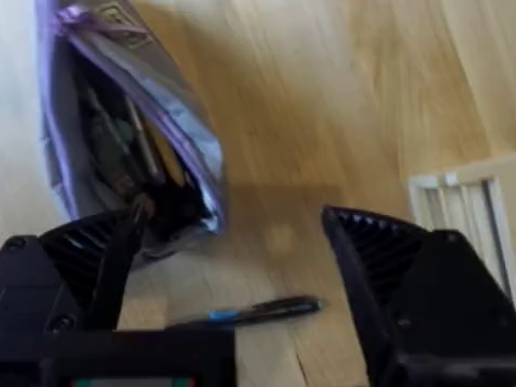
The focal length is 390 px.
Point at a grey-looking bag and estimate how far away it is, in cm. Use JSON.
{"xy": [143, 175], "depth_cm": 29.4}
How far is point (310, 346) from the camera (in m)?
0.332
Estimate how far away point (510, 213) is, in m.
0.293
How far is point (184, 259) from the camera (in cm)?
32.4
